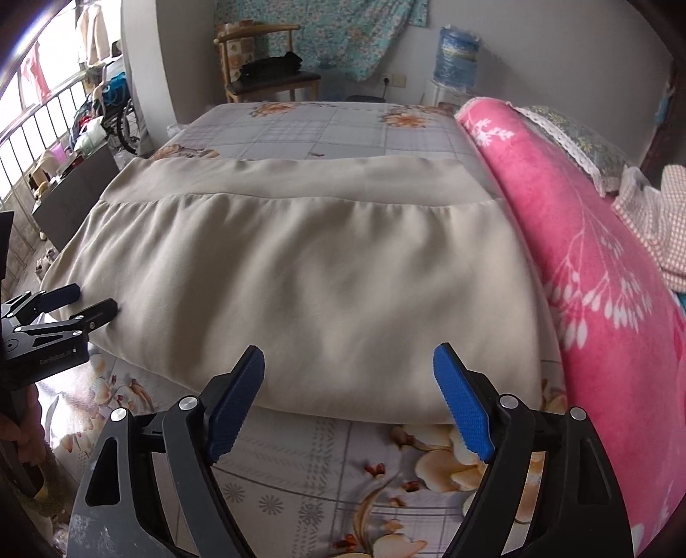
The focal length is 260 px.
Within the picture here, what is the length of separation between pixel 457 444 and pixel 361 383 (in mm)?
72

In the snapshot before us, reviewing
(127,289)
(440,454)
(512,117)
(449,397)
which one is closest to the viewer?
(449,397)

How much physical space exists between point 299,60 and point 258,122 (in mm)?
988

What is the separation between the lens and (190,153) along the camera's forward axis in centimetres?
33.2

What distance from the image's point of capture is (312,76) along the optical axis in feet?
2.900

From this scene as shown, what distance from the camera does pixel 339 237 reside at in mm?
177

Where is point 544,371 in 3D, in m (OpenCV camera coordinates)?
(0.133, 0.061, 0.137)

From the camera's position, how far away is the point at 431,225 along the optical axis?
0.618 ft

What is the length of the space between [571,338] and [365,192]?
221 mm

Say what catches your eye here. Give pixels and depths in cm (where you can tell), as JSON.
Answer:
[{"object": "cream garment", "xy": [308, 275], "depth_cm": 16.0}, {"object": "pink blanket", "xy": [600, 275]}]

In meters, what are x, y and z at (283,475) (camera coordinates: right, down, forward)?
(-0.039, 0.112, 0.119)

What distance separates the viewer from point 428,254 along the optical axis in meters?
0.176

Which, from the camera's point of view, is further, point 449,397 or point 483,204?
point 483,204

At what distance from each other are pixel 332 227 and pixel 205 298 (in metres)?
0.098

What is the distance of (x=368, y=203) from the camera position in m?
0.195

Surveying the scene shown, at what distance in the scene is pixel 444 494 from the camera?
10.8cm

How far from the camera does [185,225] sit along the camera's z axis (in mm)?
165

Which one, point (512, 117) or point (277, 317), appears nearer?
point (277, 317)
